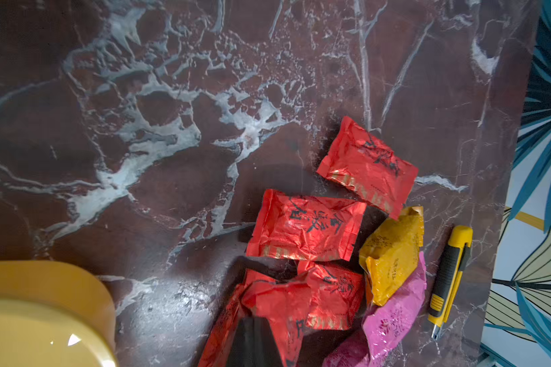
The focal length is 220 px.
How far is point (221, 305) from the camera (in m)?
0.193
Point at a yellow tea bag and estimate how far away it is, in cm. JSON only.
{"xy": [389, 251], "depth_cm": 20.8}
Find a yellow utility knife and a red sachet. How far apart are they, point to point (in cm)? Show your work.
Yellow utility knife: at (456, 253), depth ≈ 30.4 cm
Red sachet: at (360, 163), depth ≈ 19.9 cm
Offset across the image ≈ 20.7 cm
Depth offset = 30.4 − 19.9 = 10.5 cm
Distance = √(offset across the image² + depth offset²) = √(20.7² + 10.5²) = 23.2 cm
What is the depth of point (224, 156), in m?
0.172
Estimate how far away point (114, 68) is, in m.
0.137
